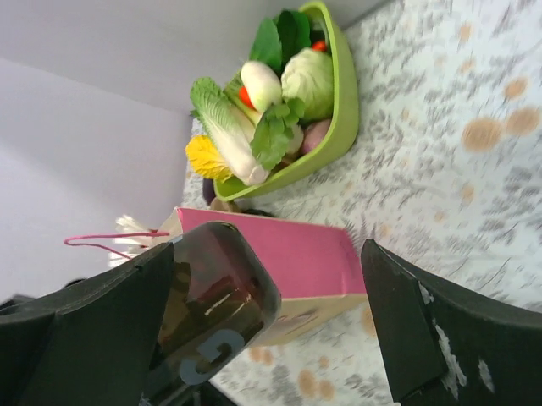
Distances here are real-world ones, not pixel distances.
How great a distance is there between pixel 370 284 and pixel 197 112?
0.593 meters

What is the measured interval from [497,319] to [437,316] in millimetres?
17

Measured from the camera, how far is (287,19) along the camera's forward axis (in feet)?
1.762

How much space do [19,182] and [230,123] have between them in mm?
649

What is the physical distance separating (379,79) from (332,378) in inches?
17.82

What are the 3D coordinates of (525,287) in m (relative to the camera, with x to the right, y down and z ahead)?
(0.248, 0.079, 0.321)

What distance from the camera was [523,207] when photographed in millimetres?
332

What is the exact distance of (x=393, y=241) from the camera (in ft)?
1.455

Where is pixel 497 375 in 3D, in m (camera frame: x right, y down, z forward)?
(0.042, 0.031, 0.061)

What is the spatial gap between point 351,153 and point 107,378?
1.592ft

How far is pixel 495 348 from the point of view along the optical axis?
6.0 centimetres

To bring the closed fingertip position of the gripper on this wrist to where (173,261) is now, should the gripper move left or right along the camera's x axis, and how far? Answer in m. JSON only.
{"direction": "left", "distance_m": 0.042}

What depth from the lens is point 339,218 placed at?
1.719 feet

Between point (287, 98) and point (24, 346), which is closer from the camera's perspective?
point (24, 346)

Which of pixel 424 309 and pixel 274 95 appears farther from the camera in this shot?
pixel 274 95

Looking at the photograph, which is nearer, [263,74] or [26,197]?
[263,74]

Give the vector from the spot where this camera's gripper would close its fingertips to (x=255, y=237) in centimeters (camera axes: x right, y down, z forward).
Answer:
(-1.7, 1.6, 23.1)

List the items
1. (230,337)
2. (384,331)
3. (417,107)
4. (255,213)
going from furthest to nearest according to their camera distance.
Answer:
(255,213) → (417,107) → (230,337) → (384,331)

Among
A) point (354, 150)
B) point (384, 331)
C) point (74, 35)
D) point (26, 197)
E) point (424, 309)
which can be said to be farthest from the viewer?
point (26, 197)

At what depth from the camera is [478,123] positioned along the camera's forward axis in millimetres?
378

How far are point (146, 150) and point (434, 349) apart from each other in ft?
3.504

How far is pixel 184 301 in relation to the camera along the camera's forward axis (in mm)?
147

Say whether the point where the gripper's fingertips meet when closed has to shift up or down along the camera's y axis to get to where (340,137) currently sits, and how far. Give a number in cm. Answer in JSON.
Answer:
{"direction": "up", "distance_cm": 11.9}

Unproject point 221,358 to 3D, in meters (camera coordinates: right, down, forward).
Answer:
(-0.023, 0.069, 0.151)

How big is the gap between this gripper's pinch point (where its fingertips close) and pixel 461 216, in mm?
317

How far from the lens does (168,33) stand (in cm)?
67.1

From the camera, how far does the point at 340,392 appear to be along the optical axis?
474 mm
